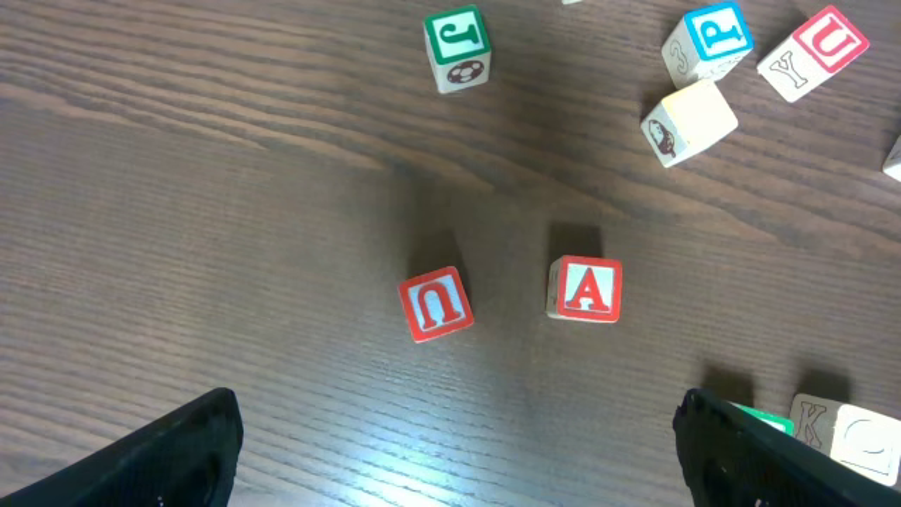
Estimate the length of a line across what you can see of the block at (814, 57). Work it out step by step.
True span: about 3.0 cm
Opposite edges: (794, 31), (830, 77)
Span in the image = sqrt((830 - 794)^2 + (77 - 31)^2) = 58 px
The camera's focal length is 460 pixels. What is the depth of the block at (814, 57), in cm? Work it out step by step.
Depth = focal length * true span / span in the image = 460 * 3.0 / 58 = 23.8 cm
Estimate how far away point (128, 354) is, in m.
0.25
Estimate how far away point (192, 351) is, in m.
0.25
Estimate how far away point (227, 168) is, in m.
0.26
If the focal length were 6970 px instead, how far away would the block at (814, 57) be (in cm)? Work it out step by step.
Depth = focal length * true span / span in the image = 6970 * 3.0 / 58 = 360.5 cm
